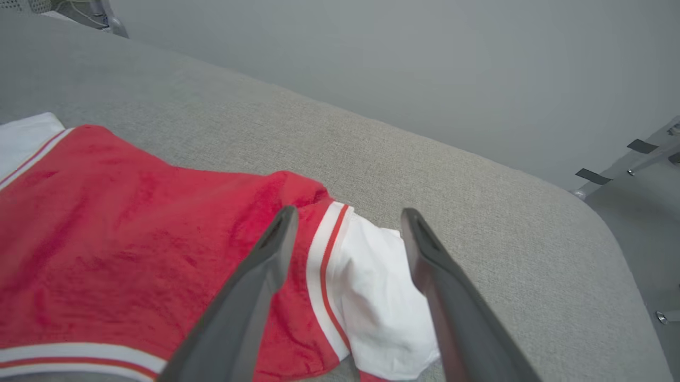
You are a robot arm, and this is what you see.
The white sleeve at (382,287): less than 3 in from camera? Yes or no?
No.
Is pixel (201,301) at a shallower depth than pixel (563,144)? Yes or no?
Yes.
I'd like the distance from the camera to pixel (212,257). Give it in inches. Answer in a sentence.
Judging by eye, pixel (212,257) is 6.4 in from the camera.
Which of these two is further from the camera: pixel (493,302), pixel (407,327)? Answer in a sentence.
When pixel (493,302) and pixel (407,327) are compared by camera distance, the farther is pixel (493,302).
